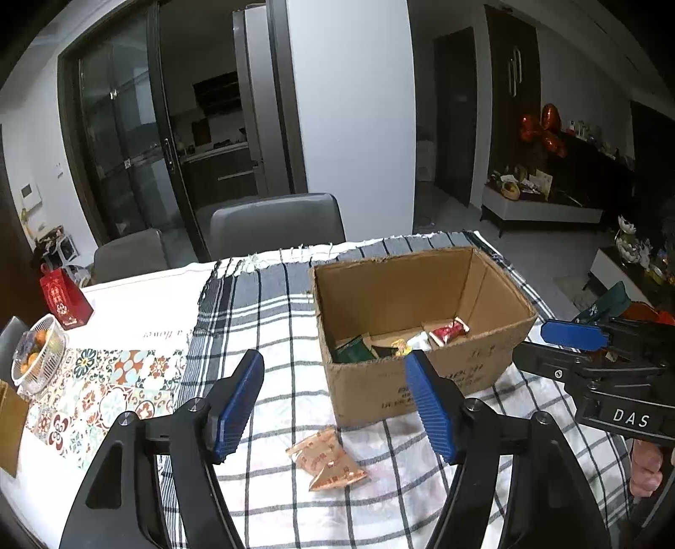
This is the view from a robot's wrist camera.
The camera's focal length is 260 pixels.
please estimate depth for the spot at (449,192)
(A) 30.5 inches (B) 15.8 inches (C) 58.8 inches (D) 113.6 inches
D
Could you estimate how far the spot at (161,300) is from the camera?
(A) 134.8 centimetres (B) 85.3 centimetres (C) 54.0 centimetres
C
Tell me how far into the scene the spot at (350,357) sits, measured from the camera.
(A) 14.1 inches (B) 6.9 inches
A
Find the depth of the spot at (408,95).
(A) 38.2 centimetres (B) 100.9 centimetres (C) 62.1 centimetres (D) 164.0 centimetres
B
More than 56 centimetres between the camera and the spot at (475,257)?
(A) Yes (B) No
B
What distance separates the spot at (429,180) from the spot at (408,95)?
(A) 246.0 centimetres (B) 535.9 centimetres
A
